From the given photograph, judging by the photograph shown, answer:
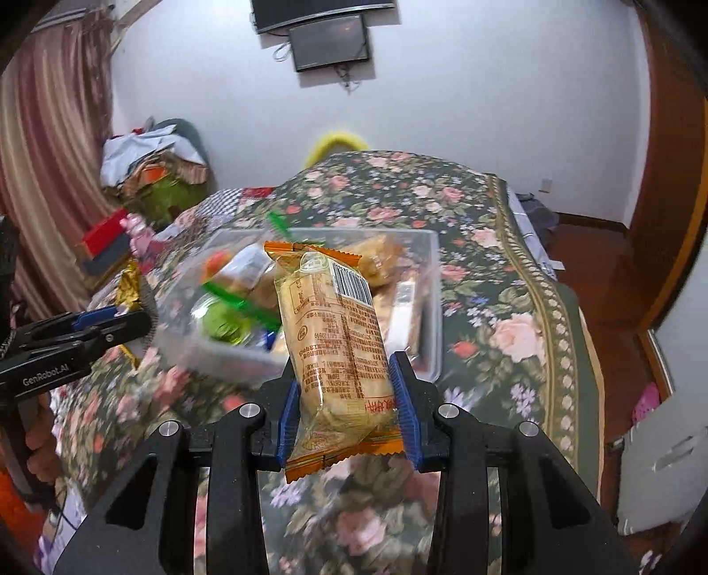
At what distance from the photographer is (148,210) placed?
4.211 feet

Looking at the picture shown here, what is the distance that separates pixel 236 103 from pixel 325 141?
2.024 feet

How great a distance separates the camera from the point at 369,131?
4.323 feet

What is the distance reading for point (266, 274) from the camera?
0.678ft

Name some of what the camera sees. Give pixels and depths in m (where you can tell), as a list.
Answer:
- white appliance [659,464]
- bin [430,283]: 0.211 m

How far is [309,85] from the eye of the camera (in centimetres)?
115.9

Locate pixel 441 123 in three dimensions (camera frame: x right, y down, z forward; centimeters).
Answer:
(51.6, -92.0, 120.7)

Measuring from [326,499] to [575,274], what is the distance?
1.530 meters

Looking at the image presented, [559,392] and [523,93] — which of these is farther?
[523,93]

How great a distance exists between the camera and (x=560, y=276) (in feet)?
3.468

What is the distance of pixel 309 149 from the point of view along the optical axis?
1.437 m

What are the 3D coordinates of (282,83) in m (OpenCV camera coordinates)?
(-0.356, -1.166, 1.160)

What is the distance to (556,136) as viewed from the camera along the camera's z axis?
1.043m

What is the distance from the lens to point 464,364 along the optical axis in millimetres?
212

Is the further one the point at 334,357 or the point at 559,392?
the point at 559,392

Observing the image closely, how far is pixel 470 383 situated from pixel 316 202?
1.605ft

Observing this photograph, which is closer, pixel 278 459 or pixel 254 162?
pixel 278 459

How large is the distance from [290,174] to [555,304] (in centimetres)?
163.1
